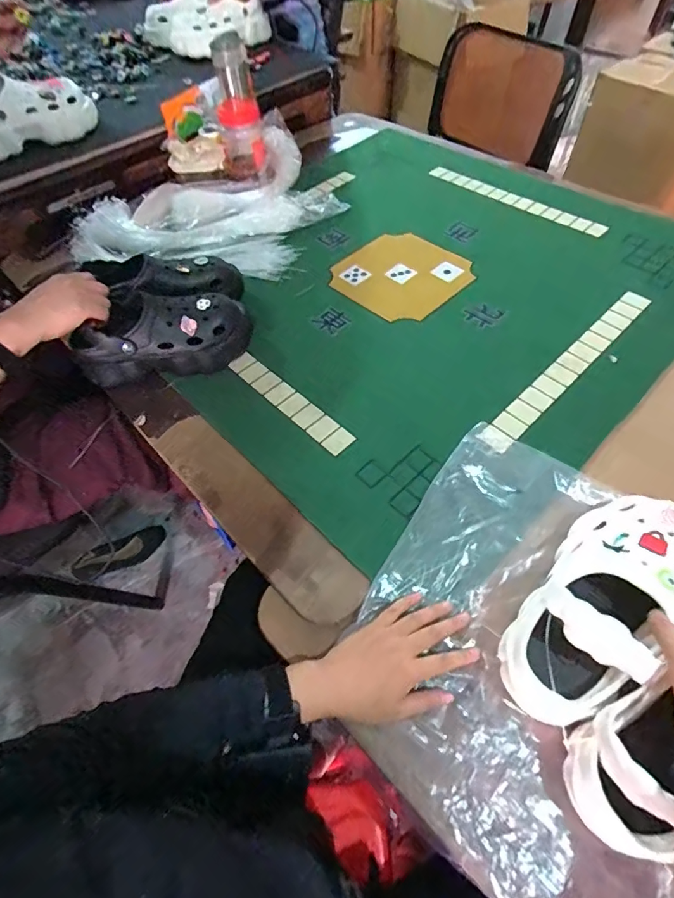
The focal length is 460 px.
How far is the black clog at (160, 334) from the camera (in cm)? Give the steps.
Edges: (69, 348), (252, 322)
Actual size ≈ 28.1 cm
Size in the image = √((252 − 69)² + (348 − 322)²) = 185 px
Distance from the camera = focal length × actual size ÷ size in the image = 460 × 28.1 ÷ 185 = 69.9 cm
